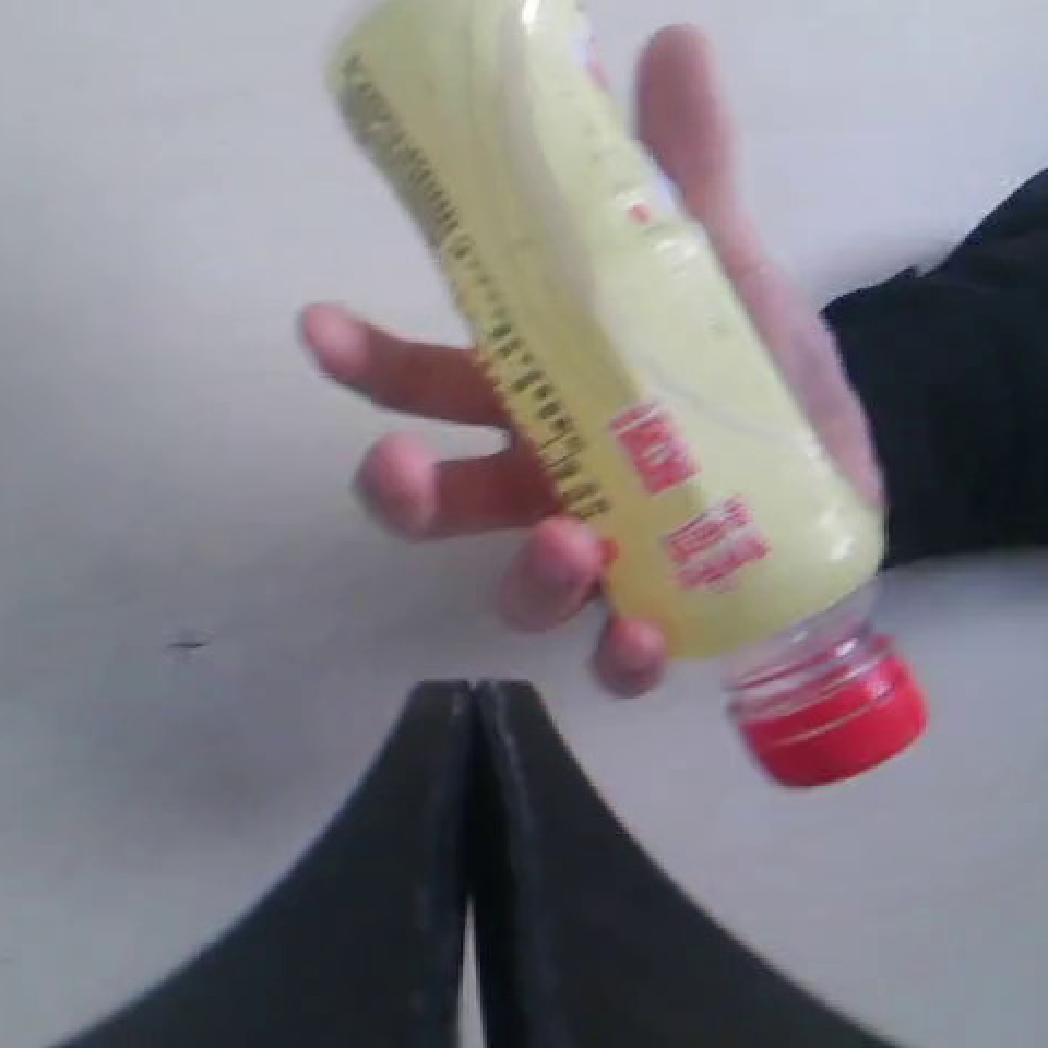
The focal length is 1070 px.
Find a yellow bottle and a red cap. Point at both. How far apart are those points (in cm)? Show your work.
Yellow bottle: pixel (623, 359), depth: about 16.8 cm
Red cap: pixel (837, 730), depth: about 17.8 cm
Gap in the image plane: about 7.0 cm
Depth gap = 17.8 - 16.8 = 1.0 cm
Distance = sqrt(gap in the image plane^2 + depth gap^2) = sqrt(7.0^2 + 1.0^2) = 7.1 cm
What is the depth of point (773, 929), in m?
0.347
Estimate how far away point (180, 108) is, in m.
0.367
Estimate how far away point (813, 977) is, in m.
0.346
